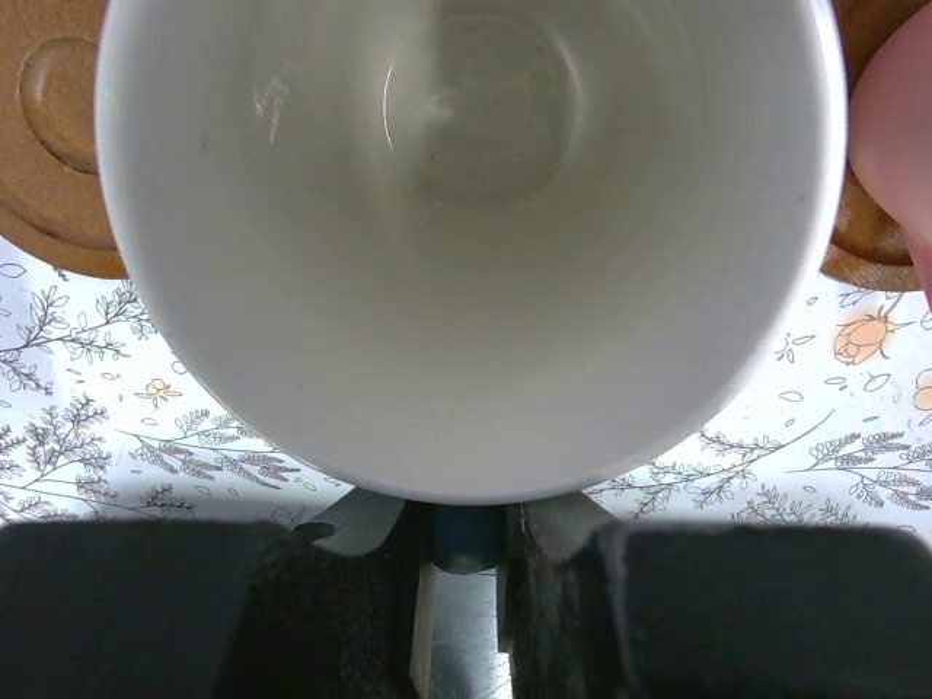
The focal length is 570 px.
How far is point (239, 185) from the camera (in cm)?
9.5
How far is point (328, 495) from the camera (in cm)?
24.2
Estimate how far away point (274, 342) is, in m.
0.085
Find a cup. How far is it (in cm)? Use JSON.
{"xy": [487, 200], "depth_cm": 15.8}
